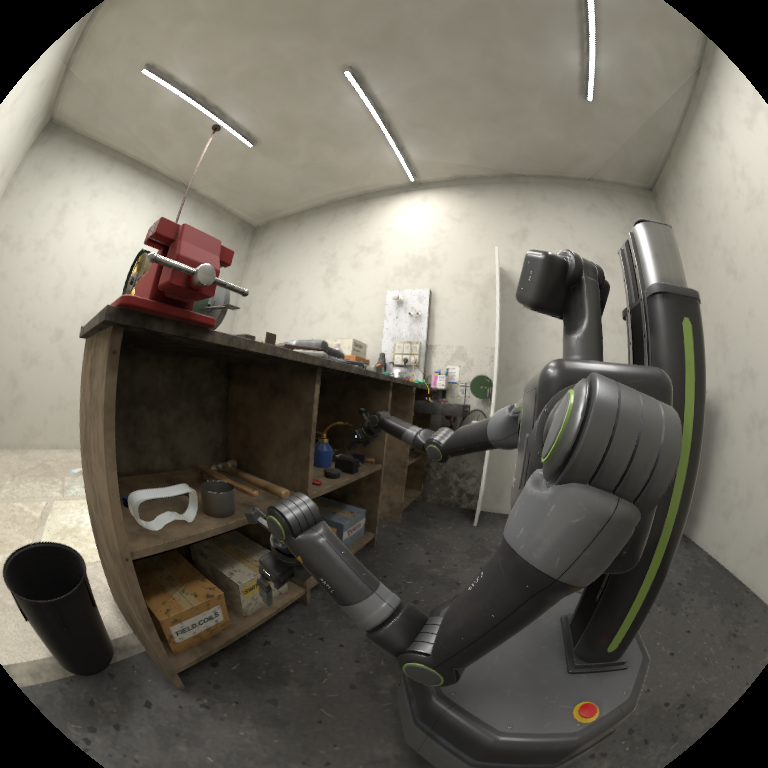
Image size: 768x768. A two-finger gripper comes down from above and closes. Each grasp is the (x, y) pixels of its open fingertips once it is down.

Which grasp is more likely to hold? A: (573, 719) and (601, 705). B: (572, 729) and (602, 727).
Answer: A

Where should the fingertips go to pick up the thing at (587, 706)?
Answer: [[573, 713], [600, 708]]

